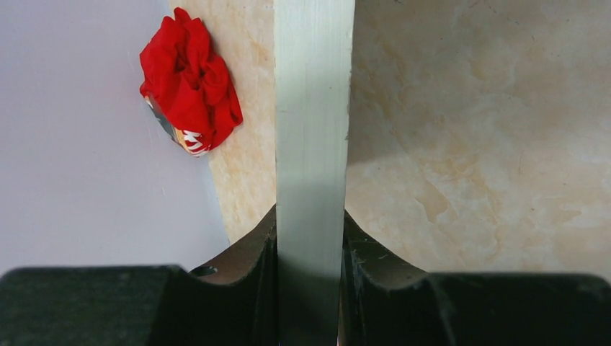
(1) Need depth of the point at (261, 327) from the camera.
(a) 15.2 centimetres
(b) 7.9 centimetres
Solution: (b) 7.9 centimetres
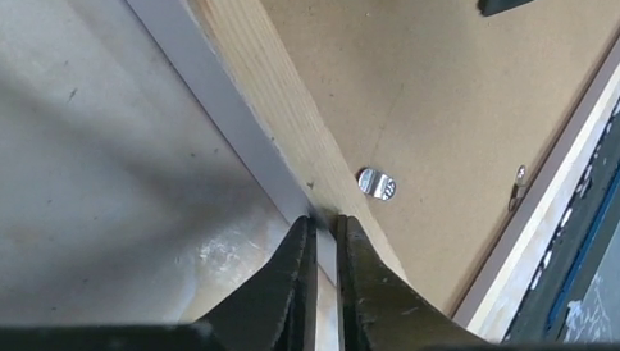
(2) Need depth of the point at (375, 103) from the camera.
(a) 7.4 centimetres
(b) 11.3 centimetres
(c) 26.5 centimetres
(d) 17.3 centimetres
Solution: (d) 17.3 centimetres
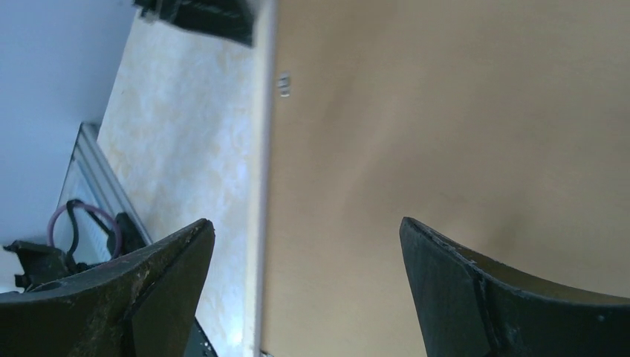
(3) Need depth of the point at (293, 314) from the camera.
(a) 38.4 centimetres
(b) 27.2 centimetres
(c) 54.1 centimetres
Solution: (b) 27.2 centimetres
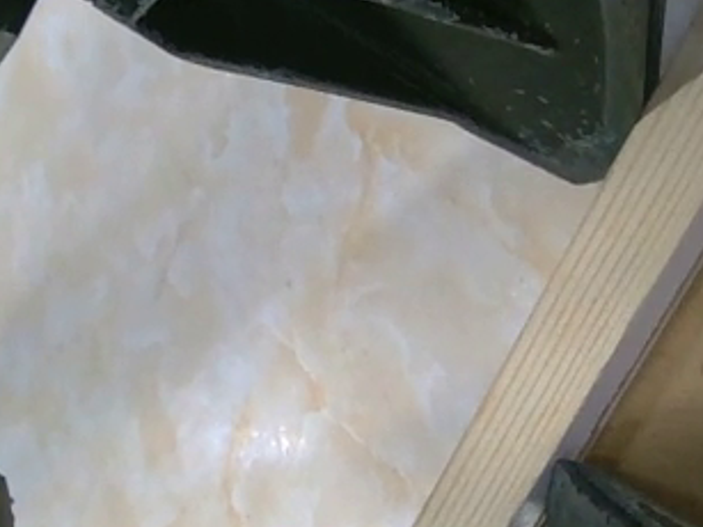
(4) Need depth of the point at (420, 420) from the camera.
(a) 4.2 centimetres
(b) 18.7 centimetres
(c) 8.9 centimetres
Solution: (b) 18.7 centimetres
